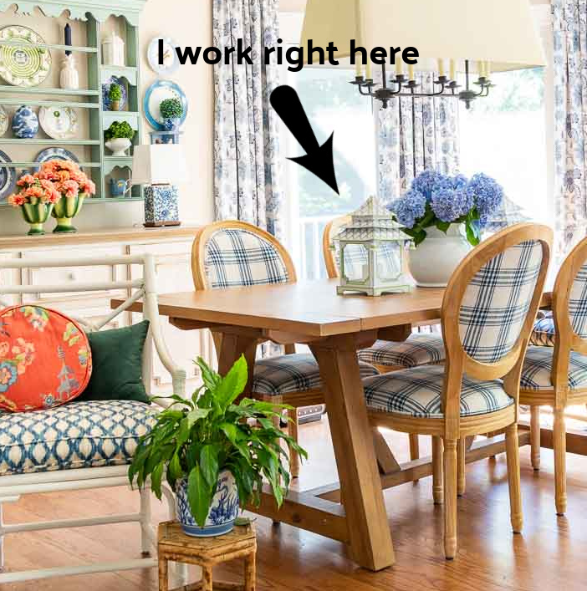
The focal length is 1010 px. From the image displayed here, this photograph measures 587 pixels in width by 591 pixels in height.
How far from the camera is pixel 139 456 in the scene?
2.52 meters

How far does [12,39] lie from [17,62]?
0.11 m

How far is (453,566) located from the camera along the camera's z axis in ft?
9.94

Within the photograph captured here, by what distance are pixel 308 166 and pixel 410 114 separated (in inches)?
27.6

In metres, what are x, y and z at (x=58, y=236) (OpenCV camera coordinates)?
(-1.03, -0.26, 4.48)

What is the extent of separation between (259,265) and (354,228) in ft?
2.61

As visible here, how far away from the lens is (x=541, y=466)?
4166mm

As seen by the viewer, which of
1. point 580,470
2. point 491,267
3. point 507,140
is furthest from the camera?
point 507,140

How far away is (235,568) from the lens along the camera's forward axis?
10.1 feet

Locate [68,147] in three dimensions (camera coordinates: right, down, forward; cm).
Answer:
(-111, -73, 505)

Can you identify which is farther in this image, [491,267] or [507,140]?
[507,140]

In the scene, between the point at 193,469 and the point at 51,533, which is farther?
the point at 51,533

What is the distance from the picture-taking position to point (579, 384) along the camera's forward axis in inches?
138

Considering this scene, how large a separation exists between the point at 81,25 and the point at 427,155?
6.75 ft

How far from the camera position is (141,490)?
2.85 m

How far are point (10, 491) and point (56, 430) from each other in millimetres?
186

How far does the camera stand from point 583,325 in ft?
11.4

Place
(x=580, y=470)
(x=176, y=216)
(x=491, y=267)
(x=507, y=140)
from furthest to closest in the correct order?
(x=507, y=140) > (x=176, y=216) > (x=580, y=470) > (x=491, y=267)

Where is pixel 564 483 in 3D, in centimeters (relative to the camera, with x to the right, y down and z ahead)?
(93, 65, 344)

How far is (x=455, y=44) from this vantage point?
3.21 metres

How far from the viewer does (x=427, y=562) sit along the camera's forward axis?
3.07 m

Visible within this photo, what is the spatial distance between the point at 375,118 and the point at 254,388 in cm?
272

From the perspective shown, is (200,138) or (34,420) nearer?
(34,420)
